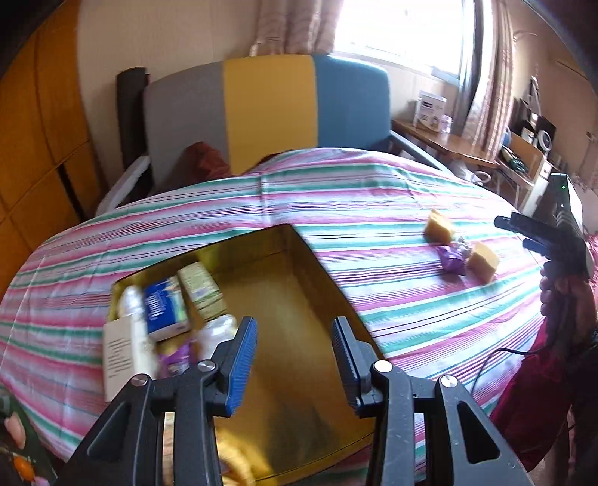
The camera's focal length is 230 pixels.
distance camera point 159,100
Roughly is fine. 0.68 m
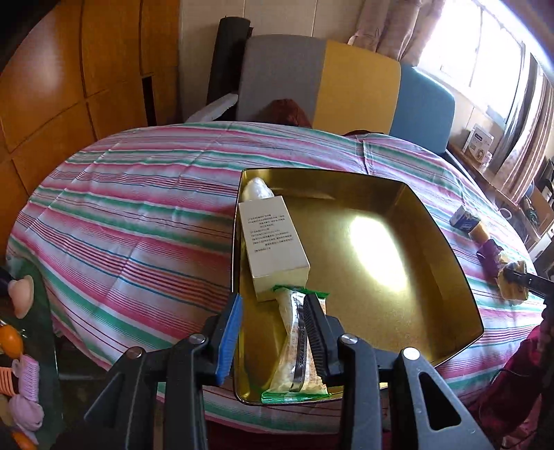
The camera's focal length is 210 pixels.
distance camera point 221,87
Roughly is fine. 0.87 m
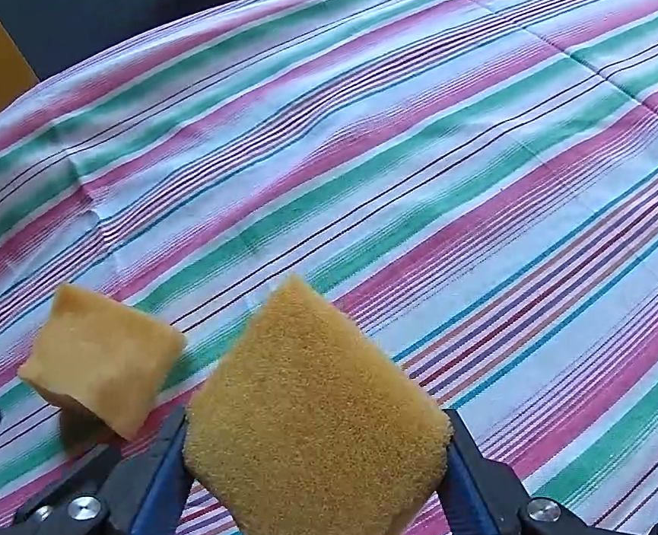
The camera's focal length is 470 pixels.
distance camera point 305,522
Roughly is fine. 0.10 m
